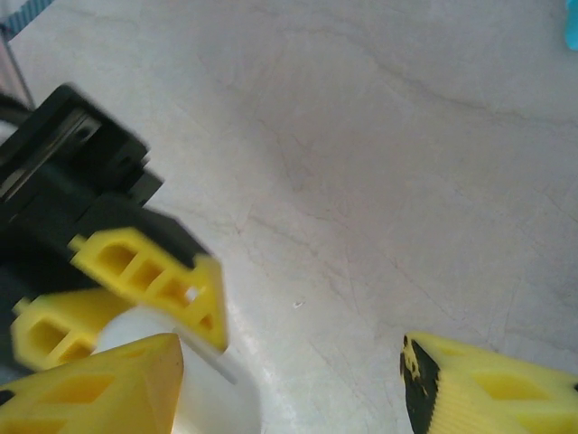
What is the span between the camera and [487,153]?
0.29 m

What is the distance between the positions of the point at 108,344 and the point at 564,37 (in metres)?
0.39

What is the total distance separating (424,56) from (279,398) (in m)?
0.33

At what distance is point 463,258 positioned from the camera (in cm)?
28.6

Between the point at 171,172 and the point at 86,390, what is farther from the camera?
the point at 171,172

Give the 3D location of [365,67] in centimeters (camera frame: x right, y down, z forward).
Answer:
(7.7, -14.4, 33.6)

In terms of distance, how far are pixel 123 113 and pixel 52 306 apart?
35.1 cm

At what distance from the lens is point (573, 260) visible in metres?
0.27

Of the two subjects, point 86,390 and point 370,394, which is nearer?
point 86,390

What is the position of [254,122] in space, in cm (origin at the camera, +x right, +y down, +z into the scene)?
(-3.1, -9.7, 36.0)

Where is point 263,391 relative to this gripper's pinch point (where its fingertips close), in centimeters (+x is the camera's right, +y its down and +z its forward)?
(-2.1, 11.8, 22.1)

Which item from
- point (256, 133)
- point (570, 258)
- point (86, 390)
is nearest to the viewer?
point (86, 390)

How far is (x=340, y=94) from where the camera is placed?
33.9 centimetres

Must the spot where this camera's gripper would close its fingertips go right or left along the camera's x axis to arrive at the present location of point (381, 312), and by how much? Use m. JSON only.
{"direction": "right", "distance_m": 0.080}

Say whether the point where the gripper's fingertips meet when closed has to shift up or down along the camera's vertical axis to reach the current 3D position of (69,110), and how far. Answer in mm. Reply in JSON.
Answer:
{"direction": "up", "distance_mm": 72}

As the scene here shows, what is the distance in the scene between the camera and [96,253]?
11.5 cm

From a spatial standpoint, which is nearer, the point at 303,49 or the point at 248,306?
the point at 248,306

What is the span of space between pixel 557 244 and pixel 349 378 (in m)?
0.19

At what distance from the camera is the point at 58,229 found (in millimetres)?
113

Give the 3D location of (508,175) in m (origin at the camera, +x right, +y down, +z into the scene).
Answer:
(0.182, -0.034, 0.287)

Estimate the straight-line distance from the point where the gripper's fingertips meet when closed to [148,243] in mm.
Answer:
60

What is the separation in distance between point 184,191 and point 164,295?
0.26m

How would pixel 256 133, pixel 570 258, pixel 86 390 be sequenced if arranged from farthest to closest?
pixel 256 133 → pixel 570 258 → pixel 86 390

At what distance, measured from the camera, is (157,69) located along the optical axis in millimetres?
407

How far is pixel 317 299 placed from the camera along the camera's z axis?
0.31 meters

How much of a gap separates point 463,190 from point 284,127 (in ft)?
0.57

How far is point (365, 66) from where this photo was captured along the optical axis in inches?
13.25
